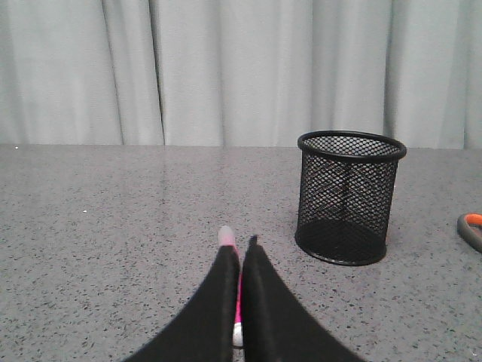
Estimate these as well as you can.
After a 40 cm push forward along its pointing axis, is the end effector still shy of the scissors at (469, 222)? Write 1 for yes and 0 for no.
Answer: 0
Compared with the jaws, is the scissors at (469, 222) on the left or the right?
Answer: Right
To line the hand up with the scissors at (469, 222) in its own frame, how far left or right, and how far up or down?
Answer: 23.3 cm to the right; 11.4 cm down
